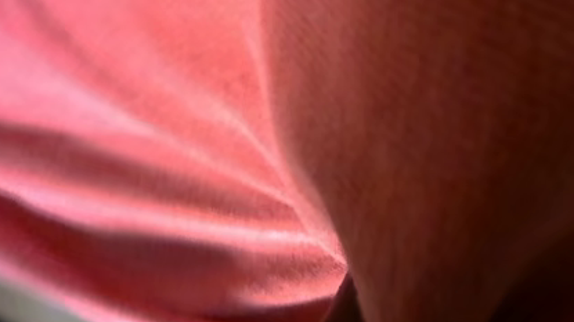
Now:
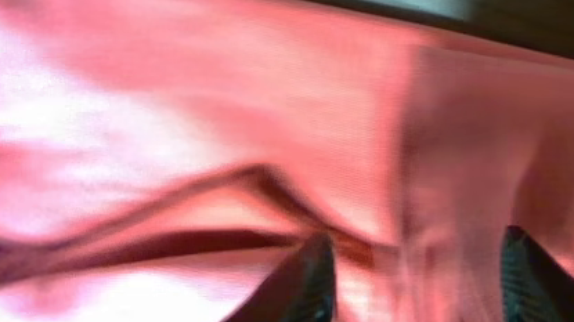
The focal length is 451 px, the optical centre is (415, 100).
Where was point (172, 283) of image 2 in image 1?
out of view
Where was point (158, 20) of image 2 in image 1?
out of view
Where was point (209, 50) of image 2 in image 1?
out of view
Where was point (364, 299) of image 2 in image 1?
out of view
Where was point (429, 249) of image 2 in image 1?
out of view
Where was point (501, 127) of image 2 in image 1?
out of view
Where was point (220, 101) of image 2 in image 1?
out of view
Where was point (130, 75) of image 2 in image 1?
out of view
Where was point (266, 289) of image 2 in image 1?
on the gripper
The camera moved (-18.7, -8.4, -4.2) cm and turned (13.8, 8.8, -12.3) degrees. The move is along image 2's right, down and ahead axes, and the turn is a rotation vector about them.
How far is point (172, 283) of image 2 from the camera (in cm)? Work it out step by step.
Match in image 1: out of view, so can't triangulate
Depth by eye ≈ 15.3 cm
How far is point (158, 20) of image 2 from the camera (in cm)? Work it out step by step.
Match in image 1: out of view, so can't triangulate
Depth by eye ≈ 15.0 cm
